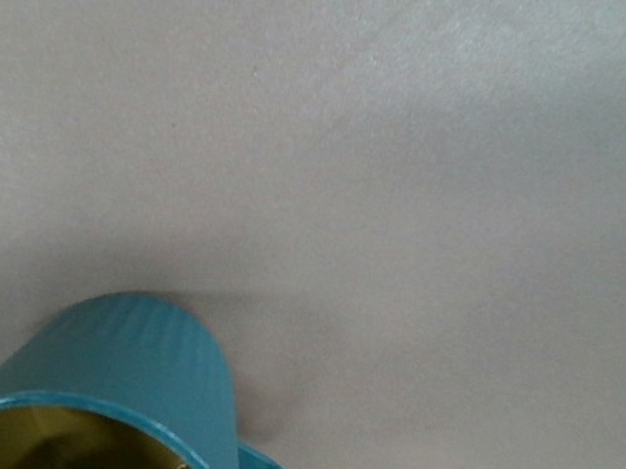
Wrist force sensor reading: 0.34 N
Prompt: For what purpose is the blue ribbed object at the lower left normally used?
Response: Holding and drinking beverages

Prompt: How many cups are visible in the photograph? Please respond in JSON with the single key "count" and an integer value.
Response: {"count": 1}

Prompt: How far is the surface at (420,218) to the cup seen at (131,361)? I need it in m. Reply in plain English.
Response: They're about 0.109m apart.

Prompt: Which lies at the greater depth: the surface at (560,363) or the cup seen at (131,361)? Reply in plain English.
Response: The surface at (560,363), it's more distant.

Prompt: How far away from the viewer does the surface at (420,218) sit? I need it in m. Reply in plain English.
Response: Looks like 0.206m.

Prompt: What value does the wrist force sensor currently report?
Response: The wrist force sensor reports a value of 0.34 N.

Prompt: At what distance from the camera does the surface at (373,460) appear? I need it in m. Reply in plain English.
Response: The depth is 0.215m.

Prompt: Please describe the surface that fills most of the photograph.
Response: It is a plain, smooth surface of a light greyish colour.

